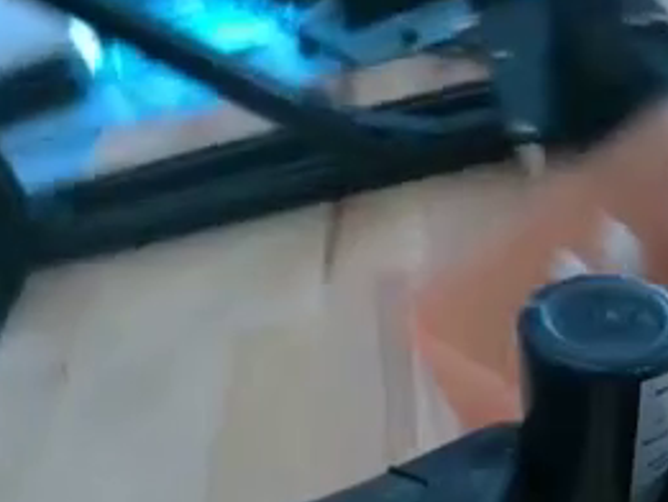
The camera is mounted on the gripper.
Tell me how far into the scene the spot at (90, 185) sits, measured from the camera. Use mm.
569 millimeters
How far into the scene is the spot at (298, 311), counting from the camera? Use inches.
16.8 inches
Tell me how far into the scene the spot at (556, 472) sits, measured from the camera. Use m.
0.086 meters
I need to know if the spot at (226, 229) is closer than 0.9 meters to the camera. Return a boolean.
true
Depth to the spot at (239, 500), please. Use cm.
33.8 centimeters
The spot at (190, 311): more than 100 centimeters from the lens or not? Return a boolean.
false
